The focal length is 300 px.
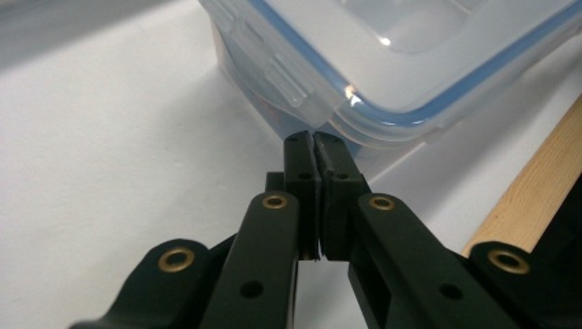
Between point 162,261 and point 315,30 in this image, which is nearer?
point 162,261

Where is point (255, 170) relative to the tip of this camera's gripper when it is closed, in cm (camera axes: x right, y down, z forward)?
(-2.7, -0.3, 3.5)

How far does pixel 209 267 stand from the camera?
2.41 inches

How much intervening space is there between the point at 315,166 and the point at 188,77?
113mm

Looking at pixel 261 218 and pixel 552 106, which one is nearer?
pixel 261 218

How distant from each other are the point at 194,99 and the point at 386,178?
112 millimetres

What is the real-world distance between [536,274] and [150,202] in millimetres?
135

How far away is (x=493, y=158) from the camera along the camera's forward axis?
16.6 cm

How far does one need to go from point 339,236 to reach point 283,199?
0.019 metres

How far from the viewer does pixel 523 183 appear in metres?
0.164

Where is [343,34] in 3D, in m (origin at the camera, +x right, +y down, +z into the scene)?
(0.037, -0.087, 0.200)

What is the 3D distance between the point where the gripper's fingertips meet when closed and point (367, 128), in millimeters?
33

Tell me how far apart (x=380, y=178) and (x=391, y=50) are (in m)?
0.099

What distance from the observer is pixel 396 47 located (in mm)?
201

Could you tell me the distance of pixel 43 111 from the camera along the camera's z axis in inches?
5.87

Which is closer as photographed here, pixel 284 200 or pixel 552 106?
pixel 284 200

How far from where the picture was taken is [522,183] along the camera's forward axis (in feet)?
0.537

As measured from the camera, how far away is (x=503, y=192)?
0.516 feet

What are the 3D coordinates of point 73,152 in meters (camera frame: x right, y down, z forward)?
(-0.103, -0.005, 0.141)

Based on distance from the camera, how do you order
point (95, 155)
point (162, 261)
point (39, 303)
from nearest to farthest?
1. point (162, 261)
2. point (39, 303)
3. point (95, 155)

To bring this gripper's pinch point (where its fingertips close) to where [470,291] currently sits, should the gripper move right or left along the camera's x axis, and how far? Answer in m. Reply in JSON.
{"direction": "right", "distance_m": 0.020}

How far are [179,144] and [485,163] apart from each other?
0.542 feet

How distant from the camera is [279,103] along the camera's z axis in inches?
5.17

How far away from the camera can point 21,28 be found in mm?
173

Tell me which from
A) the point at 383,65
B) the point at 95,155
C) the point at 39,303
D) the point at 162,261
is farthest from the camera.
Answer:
the point at 383,65

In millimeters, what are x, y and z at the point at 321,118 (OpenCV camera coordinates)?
(10, -15, 96)

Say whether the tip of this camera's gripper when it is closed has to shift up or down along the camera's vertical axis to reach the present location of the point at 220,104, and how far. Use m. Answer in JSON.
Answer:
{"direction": "up", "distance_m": 0.039}
